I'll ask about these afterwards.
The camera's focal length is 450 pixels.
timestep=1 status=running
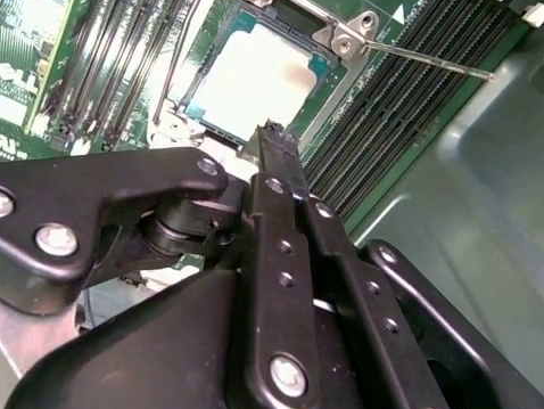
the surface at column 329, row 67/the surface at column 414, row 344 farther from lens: surface at column 329, row 67
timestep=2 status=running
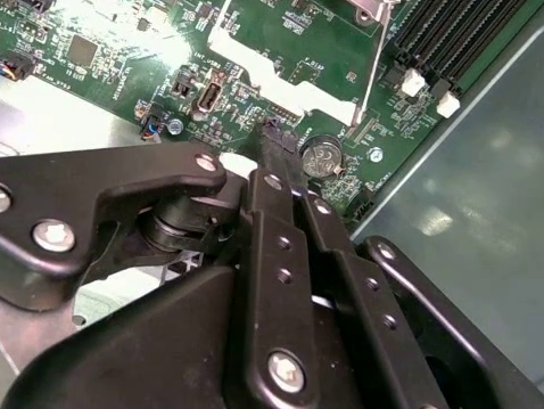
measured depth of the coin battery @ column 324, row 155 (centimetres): 22.4
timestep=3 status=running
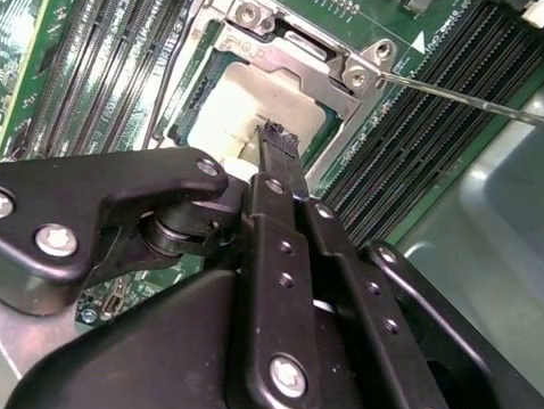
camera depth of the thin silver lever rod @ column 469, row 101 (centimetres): 12.8
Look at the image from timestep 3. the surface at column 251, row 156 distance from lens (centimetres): 15.8
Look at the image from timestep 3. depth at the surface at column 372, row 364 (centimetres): 8.0
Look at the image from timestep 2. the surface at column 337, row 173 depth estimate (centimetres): 23.1
